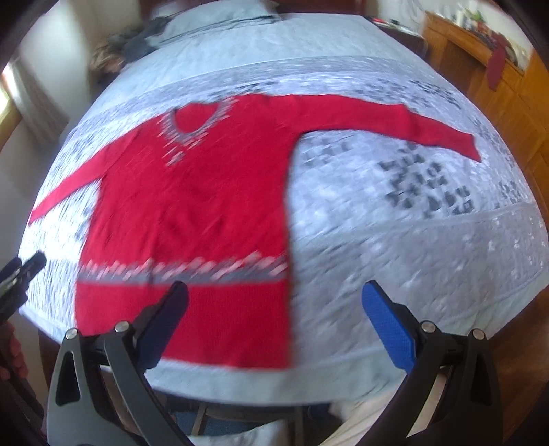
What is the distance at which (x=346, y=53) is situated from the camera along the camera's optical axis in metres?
0.534

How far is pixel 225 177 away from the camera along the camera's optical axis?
1.085 ft

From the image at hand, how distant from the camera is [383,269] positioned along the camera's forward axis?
0.239m

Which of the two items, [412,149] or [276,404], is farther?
[412,149]

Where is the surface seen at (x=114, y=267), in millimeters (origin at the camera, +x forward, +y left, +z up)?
(268, 267, -69)

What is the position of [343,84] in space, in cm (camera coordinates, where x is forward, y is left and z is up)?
(42.9, -17.6, 36.1)

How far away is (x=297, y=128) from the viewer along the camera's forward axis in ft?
1.207

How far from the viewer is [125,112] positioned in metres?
0.525

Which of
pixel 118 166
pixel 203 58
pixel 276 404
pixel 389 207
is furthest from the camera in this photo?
pixel 203 58

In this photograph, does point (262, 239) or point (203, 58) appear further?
point (203, 58)

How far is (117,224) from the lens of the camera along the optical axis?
0.306m

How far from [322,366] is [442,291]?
189 mm

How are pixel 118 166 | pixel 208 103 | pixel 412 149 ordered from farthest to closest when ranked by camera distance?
pixel 208 103
pixel 118 166
pixel 412 149

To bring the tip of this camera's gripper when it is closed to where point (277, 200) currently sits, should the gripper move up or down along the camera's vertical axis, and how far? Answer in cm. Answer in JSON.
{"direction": "up", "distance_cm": 7.2}

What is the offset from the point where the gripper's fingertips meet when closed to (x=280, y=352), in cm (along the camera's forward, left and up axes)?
(8.4, -0.5, -11.1)

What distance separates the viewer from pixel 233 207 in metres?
0.301

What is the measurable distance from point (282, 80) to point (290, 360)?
2.036 feet

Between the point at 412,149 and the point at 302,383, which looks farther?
the point at 412,149

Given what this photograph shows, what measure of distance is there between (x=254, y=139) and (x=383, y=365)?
0.417 meters

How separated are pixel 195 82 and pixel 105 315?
2.289 feet

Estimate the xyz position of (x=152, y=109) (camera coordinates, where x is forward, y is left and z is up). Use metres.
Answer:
(0.501, 0.385, 0.363)

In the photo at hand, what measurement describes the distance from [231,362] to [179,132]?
1.553ft

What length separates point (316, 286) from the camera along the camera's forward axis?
243 millimetres

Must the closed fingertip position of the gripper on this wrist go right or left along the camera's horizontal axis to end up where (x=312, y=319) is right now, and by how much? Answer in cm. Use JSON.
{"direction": "right", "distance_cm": 4.3}

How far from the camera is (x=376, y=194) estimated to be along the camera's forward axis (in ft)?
0.914

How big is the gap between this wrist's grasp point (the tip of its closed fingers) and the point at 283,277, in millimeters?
122

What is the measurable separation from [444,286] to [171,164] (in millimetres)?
503
